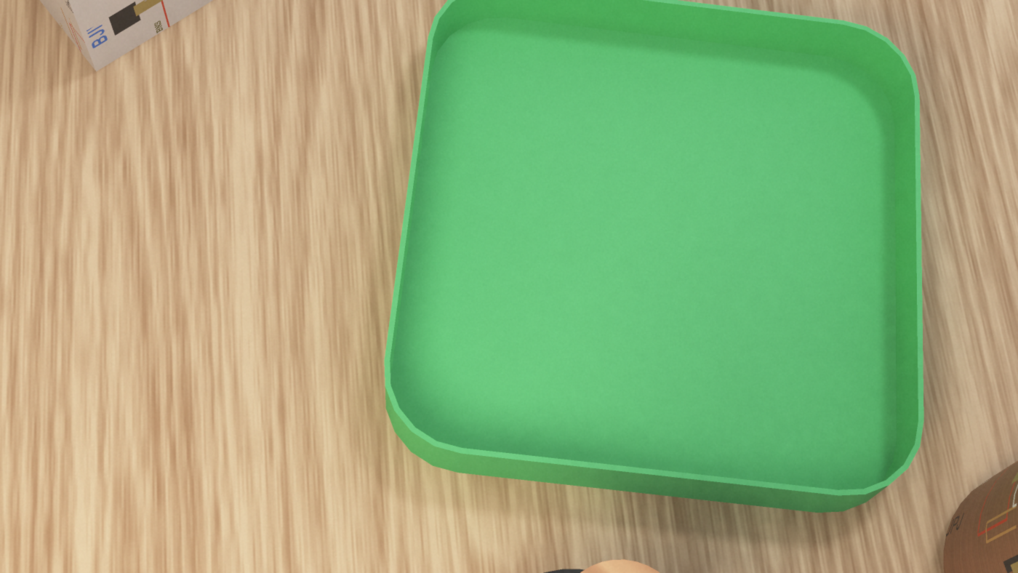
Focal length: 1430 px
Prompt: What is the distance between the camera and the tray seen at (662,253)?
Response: 23.6 inches.

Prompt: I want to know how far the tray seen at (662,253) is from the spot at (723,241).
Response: 1.0 inches.

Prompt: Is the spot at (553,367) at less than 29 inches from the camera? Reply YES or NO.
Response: YES.

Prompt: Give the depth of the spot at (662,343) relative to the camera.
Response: 23.0 inches.

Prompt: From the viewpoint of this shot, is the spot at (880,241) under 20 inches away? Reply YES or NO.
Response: NO.

